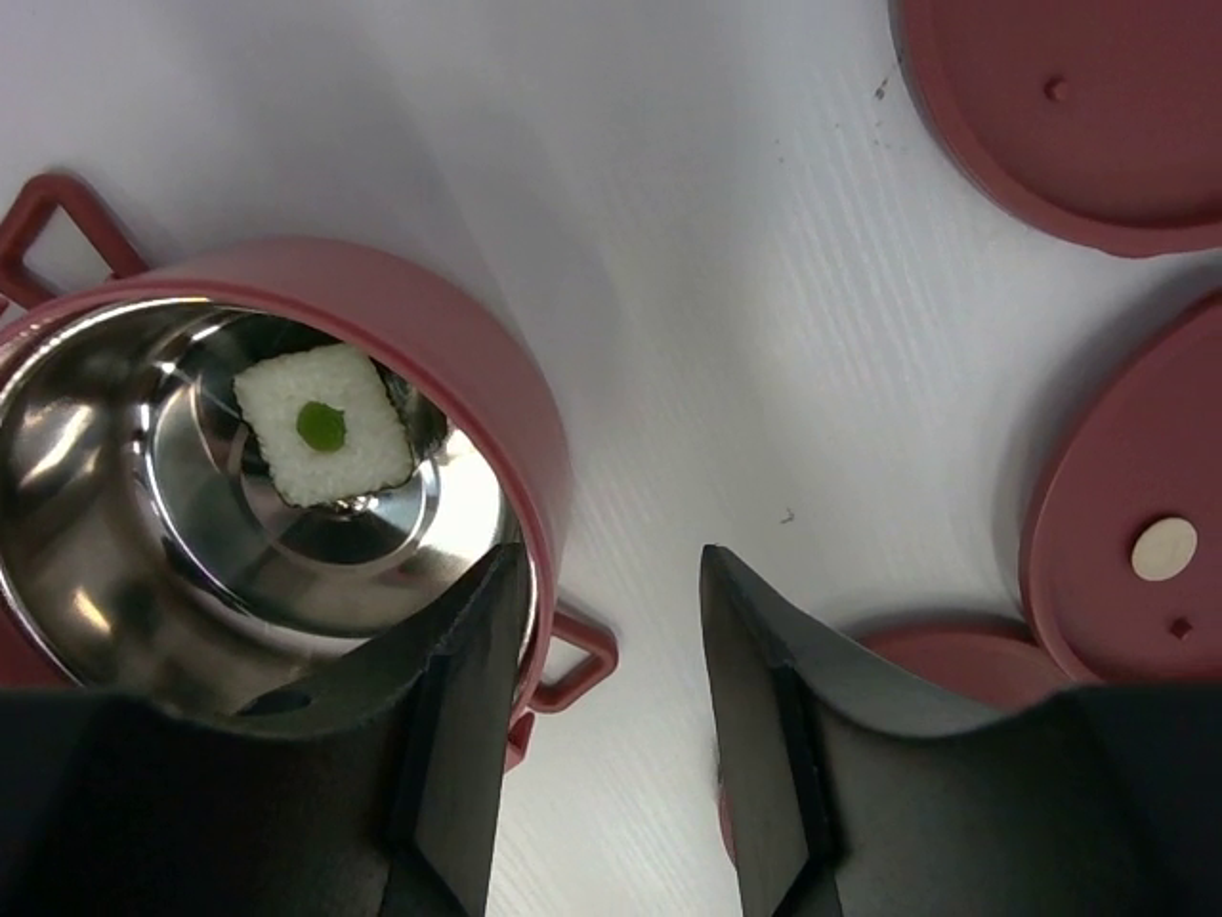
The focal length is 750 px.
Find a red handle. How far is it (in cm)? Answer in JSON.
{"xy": [48, 191], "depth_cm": 19.4}
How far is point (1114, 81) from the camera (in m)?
0.183
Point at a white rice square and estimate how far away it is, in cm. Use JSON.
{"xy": [333, 373], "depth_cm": 18.9}
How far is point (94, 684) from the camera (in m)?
0.196
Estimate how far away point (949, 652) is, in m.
0.242
